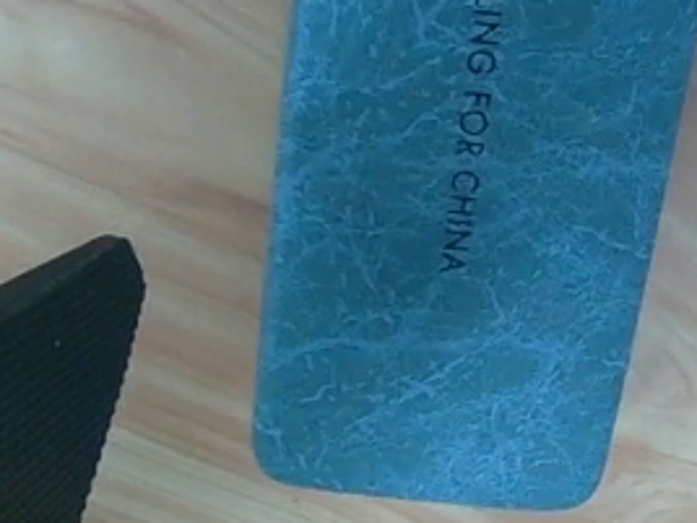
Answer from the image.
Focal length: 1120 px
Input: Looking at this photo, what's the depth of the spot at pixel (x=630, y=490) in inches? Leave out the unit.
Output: 9.9
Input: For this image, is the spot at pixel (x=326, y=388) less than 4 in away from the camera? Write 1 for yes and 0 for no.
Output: 0
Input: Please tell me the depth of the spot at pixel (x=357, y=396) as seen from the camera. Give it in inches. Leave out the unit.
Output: 8.0
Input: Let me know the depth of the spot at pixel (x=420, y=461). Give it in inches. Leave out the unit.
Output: 8.2
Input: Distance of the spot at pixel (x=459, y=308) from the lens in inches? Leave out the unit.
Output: 7.7
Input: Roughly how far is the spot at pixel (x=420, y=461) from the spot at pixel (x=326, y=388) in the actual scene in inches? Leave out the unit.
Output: 0.9
